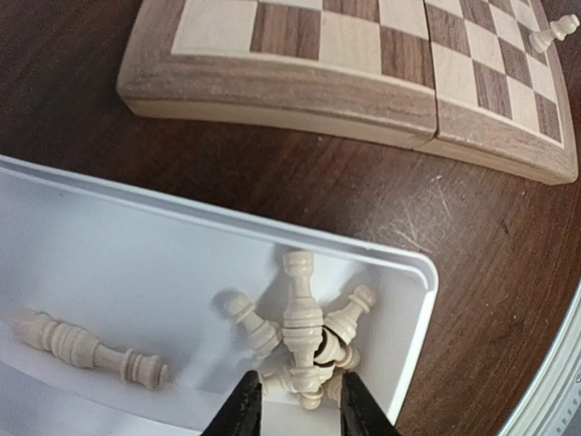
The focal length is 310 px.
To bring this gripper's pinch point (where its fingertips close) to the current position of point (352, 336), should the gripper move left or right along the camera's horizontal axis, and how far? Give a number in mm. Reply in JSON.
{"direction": "right", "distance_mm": 23}

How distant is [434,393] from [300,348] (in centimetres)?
10.2

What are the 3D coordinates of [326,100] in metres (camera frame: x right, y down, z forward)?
(0.011, -0.052, 0.118)

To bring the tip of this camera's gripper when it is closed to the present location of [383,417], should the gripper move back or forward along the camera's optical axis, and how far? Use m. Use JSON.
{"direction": "back", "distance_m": 0.028}

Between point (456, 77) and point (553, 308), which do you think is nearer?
point (456, 77)

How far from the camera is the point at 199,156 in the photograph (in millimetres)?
132

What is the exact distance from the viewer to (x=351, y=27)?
121 millimetres

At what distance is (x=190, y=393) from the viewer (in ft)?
0.393

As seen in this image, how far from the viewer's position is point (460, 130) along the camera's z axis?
13.1 cm

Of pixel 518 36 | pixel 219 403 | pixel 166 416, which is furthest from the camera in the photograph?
pixel 518 36

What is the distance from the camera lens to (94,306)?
11.6 centimetres

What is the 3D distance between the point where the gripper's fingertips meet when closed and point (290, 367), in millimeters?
28

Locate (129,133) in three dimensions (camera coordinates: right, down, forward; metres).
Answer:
(-0.080, -0.044, 0.125)

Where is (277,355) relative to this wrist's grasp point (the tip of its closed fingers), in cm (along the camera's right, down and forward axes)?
(-1.0, 0.2, 3.0)

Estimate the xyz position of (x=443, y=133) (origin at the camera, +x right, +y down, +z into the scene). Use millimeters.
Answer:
(68, -44, 129)

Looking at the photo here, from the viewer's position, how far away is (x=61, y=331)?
0.104m

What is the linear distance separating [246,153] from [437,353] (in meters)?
0.151

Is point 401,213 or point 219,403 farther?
point 401,213

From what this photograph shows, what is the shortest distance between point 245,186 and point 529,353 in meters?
0.233

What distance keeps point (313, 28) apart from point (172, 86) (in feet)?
0.220

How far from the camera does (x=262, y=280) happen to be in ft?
0.432

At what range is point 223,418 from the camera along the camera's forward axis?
0.212ft

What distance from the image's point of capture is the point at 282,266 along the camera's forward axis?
13.4 centimetres

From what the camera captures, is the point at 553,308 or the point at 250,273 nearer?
the point at 250,273

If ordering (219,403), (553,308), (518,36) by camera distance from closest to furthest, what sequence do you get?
1. (219,403)
2. (518,36)
3. (553,308)

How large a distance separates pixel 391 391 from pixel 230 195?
0.109 metres

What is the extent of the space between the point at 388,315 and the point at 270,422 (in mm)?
70
